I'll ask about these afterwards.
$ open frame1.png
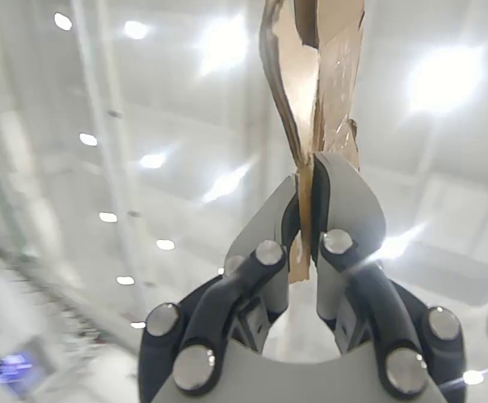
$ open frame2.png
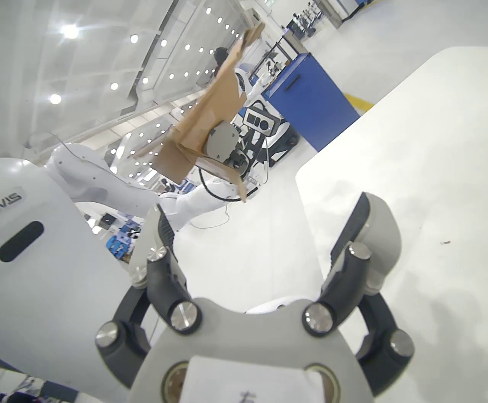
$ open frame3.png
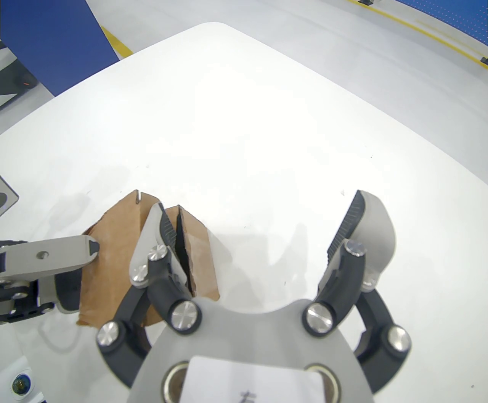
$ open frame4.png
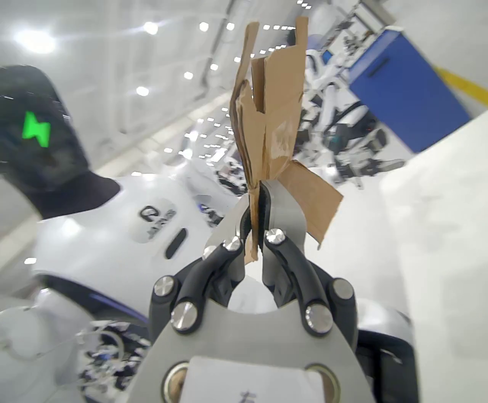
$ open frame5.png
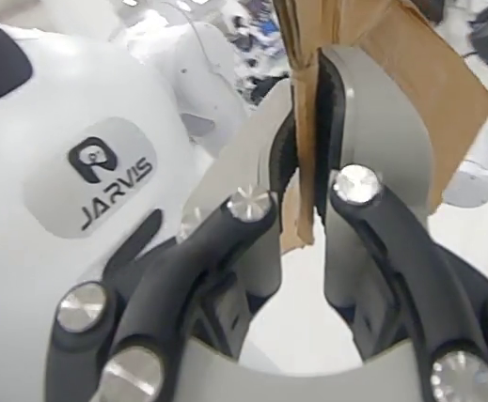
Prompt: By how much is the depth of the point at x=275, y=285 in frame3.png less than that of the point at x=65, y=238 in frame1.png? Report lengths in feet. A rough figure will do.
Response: 19ft

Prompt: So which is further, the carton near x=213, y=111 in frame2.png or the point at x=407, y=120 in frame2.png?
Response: the point at x=407, y=120 in frame2.png

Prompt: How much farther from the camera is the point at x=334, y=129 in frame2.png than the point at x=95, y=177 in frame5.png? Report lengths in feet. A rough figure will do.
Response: 4ft

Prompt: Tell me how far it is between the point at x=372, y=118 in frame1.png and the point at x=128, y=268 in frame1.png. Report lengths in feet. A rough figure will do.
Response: ~17ft

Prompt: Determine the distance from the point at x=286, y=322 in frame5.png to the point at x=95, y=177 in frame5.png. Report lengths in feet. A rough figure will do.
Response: ~7ft

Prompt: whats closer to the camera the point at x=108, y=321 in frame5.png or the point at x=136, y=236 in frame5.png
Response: the point at x=108, y=321 in frame5.png

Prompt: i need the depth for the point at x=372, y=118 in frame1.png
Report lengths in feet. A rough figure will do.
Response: ~11ft

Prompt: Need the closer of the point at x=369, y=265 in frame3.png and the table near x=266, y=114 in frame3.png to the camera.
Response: the point at x=369, y=265 in frame3.png

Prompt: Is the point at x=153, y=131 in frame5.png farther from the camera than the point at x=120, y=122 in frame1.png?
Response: no

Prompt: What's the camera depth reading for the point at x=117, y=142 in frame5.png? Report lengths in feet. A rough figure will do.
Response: ~1ft

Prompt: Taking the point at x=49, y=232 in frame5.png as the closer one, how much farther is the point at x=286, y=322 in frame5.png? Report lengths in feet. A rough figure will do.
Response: ~7ft

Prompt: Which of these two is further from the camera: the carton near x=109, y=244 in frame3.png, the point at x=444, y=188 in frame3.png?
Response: the point at x=444, y=188 in frame3.png

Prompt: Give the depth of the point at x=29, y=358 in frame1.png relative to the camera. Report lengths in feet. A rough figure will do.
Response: ~19ft

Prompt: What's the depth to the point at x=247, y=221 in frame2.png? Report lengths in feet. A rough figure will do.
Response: ~8ft

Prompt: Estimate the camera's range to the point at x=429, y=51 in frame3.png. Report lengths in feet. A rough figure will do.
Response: ~5ft

